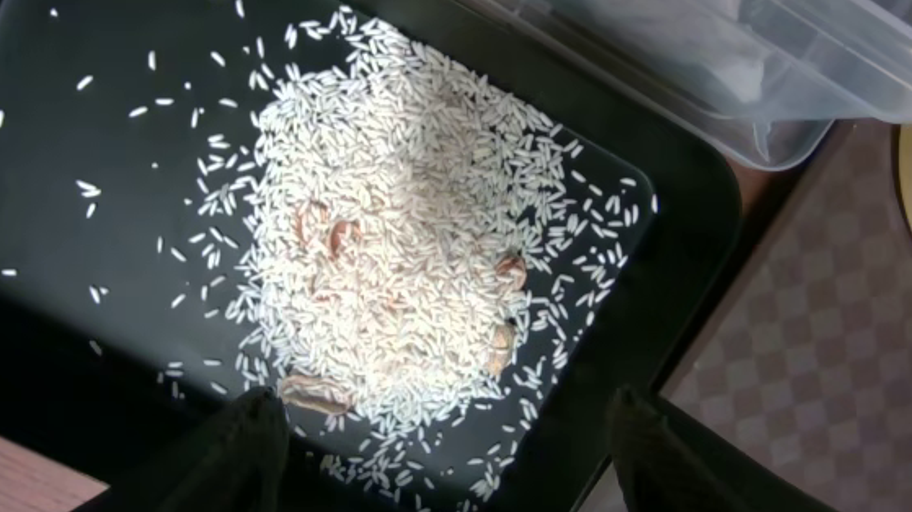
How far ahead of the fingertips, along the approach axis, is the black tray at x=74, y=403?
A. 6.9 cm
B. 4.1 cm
A.
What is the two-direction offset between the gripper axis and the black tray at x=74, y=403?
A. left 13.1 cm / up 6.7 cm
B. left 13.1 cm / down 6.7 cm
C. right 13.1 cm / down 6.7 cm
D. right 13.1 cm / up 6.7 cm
B.
